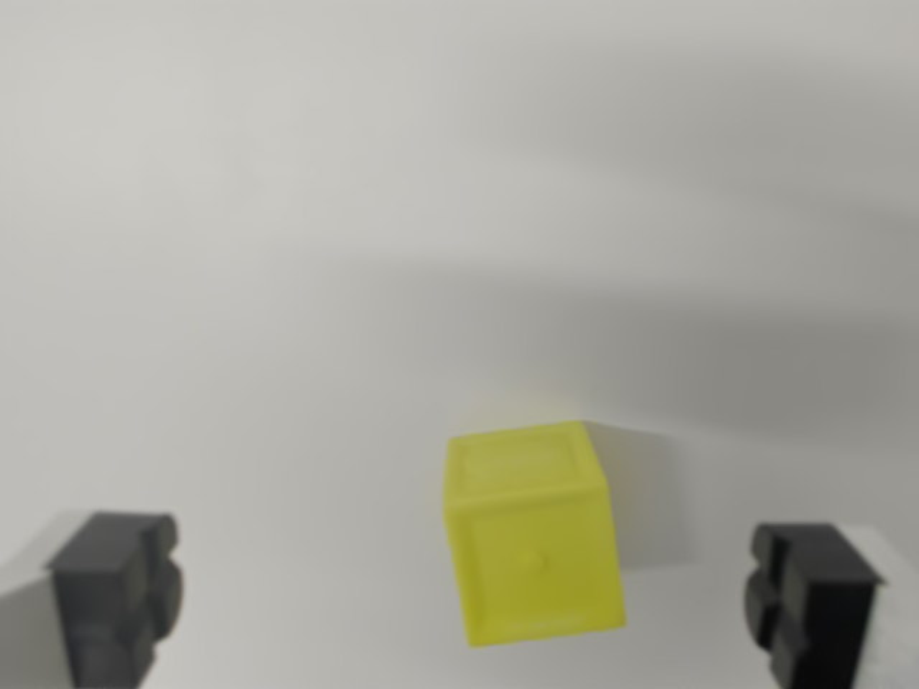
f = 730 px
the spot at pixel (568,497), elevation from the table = 5.3 centimeters
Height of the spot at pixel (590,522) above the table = 5.3 centimeters
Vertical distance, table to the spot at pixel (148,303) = 0.0 centimeters
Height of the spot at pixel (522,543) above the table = 5.3 centimeters
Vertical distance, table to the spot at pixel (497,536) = 5.4 centimeters
